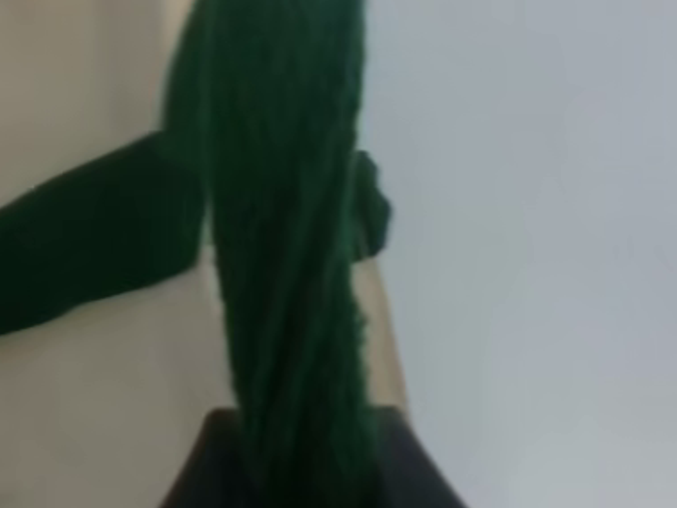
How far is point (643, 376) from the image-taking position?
52.2 centimetres

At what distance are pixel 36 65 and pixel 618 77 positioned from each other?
0.287 metres

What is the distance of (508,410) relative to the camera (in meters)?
0.497

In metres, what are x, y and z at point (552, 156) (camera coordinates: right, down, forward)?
(0.103, -0.047, 0.528)

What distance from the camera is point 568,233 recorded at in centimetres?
52.3

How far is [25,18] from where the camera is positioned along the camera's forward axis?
42.9cm

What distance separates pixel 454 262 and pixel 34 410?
0.659ft

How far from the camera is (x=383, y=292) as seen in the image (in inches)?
19.25

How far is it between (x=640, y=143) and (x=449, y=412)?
168 millimetres

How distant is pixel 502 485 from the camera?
490 millimetres

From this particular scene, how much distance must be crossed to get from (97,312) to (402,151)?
167mm

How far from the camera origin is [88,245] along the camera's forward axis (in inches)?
15.51

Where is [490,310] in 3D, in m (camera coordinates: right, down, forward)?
(0.069, 0.026, 0.503)

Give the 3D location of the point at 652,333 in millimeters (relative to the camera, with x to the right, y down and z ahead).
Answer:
(148, 37, 528)

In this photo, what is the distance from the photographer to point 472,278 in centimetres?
50.3

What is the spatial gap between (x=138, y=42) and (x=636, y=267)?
26.2cm

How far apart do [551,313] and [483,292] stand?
35mm

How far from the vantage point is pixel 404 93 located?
50.9cm
